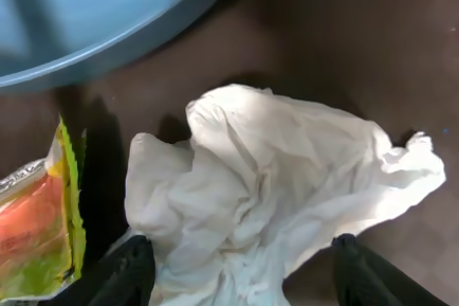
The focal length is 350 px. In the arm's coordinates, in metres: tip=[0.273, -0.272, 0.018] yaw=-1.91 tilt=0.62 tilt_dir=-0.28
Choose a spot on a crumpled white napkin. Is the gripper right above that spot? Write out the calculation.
Crumpled white napkin: pixel (268, 190)
Where the gripper would land: (236, 251)
Offset right in the image ≈ 0.009 m
Offset up in the image ≈ 0.017 m
Image right, in the arm's axes = (cos(yaw), sin(yaw)) = (cos(-1.91), sin(-1.91)) = (-0.333, -0.943)
Image up, in the arm's axes = (-sin(yaw), cos(yaw)) = (0.943, -0.333)
Move = offset right × image right + offset up × image up = 0.009 × (-0.333, -0.943) + 0.017 × (0.943, -0.333) = (0.013, -0.014) m
Goal = tip + move = (0.273, -0.272) + (0.013, -0.014) = (0.286, -0.286) m
Distance to move = √(0.013² + (-0.014)²) = 0.019 m
Lined up (within 0.02 m)? 0.019 < 0.02, so yes
